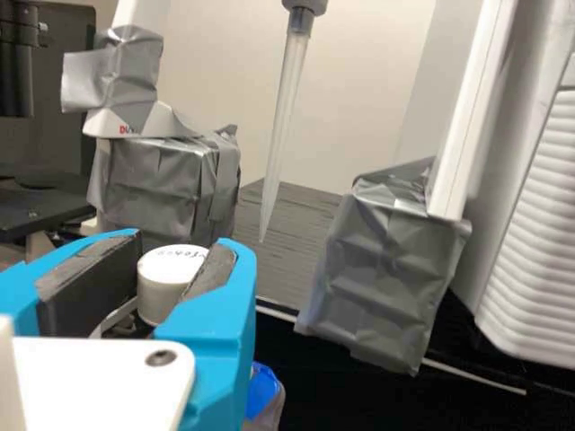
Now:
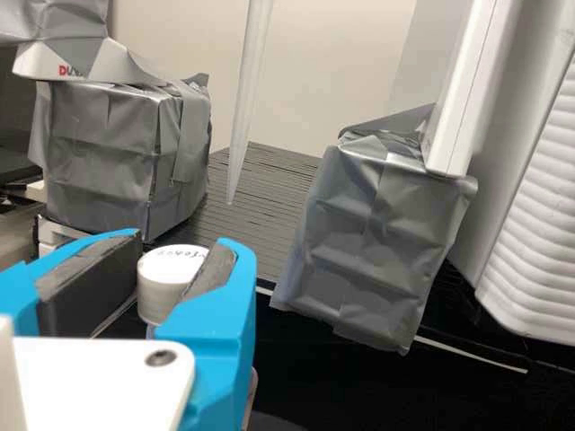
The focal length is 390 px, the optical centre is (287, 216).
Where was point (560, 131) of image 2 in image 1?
[538, 184]
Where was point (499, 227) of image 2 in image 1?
[493, 262]
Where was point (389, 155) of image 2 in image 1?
[396, 201]
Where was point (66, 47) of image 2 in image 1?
[126, 110]
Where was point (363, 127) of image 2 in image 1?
[374, 174]
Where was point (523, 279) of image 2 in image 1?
[512, 307]
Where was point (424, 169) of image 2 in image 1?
[426, 213]
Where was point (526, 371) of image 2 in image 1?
[525, 392]
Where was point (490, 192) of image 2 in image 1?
[484, 231]
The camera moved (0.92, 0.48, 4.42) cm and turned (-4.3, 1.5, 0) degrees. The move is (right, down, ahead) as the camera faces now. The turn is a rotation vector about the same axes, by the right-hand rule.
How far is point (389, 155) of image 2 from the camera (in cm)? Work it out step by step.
In image 1: (396, 201)
Lens distortion: small
Without the rotation = (396, 201) rotated by (4.3, -1.5, 0) degrees = (386, 172)
Shift in y = 172 − 155 = 17 px
Pixels from centre = 172 − 216 = -44 px
Depth = (focal length × move down − pixels from centre × move ahead) ÷ shift = (390 × 0.48 − (-44) × 4.42) ÷ 17 = (187.2 − (-194.48)) ÷ 17 = 381.68 ÷ 17 = 22.5 cm
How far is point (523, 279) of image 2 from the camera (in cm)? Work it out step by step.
In image 1: (512, 307)
Lens distortion: small
Without the rotation = (512, 307) rotated by (4.3, -1.5, 0) degrees = (495, 276)
Shift in x = 495 − 523 = -28 px
Pixels from centre = 495 − 287 = 208 px
Depth = (focal length × move right − pixels from centre × move ahead) ÷ shift = (390 × 0.92 − 208 × 4.42) ÷ (-28) = (358.8 − 919.36) ÷ (-28) = -560.56 ÷ (-28) = 20.0 cm
